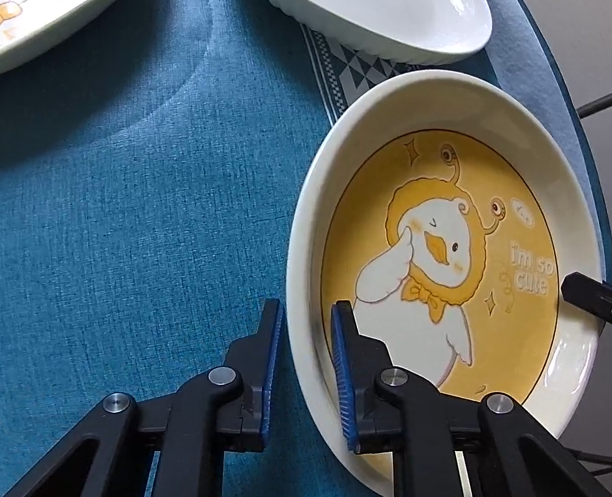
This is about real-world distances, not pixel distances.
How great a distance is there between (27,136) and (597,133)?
0.671m

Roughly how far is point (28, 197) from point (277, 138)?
0.328 ft

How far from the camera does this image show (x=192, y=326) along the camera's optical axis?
11.0cm

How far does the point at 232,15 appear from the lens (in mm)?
130

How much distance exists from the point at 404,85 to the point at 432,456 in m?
0.125

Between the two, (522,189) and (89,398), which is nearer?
(89,398)

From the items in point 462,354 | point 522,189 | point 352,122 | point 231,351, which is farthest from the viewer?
point 522,189

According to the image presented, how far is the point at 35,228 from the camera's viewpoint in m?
0.095

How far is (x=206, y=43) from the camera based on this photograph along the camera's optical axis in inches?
4.96

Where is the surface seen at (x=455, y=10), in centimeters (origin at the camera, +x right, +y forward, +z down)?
(8.9, 15.5, -14.0)

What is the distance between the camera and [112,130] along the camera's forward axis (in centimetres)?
10.9

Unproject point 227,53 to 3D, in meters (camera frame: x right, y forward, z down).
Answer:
(-0.034, 0.128, -0.083)

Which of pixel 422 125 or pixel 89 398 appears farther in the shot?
pixel 422 125

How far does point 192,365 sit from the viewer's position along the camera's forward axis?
108mm

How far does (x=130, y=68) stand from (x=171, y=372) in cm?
11.8

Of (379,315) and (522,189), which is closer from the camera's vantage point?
(379,315)

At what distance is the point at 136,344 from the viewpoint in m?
0.103

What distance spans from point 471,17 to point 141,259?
21.0cm

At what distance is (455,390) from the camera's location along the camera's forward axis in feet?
0.417

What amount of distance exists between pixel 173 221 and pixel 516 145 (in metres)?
0.172

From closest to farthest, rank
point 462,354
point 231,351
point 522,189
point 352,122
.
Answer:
point 231,351, point 352,122, point 462,354, point 522,189

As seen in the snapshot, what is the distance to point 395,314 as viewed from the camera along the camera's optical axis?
12.8 cm

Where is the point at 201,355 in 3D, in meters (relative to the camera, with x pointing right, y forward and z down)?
(-0.035, 0.110, 0.037)
